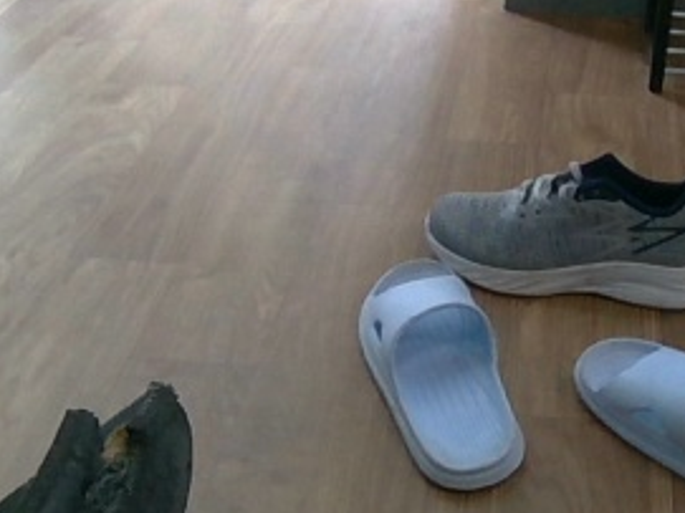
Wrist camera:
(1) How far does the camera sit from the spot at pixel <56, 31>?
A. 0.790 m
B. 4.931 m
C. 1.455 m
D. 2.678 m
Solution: C
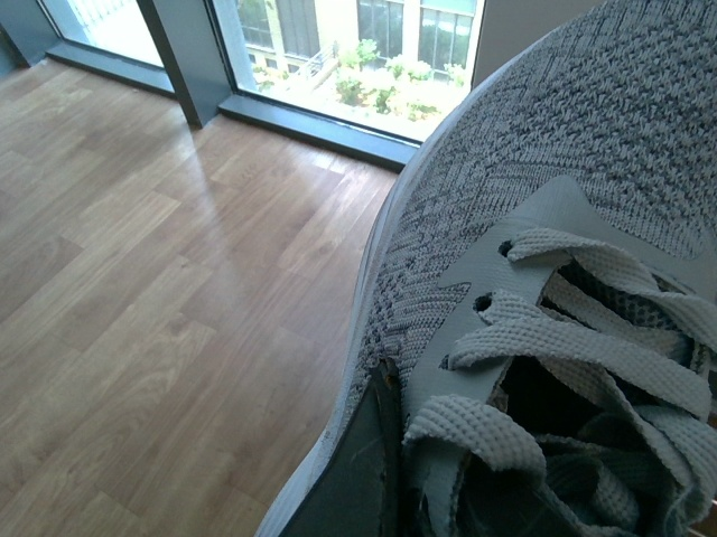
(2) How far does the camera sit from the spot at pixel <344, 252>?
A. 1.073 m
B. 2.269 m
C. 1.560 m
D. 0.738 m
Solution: A
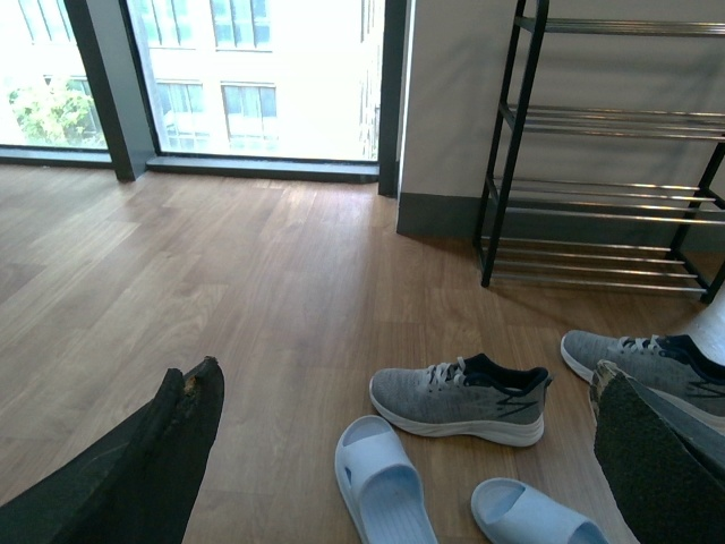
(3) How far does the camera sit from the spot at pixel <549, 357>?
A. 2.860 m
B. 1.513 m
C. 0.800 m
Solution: C
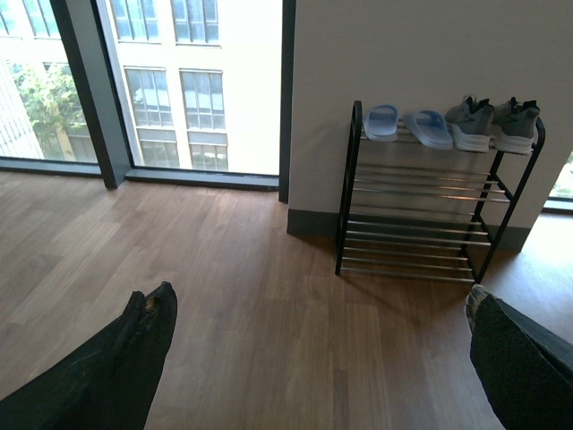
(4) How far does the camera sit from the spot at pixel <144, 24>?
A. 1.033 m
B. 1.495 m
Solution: B
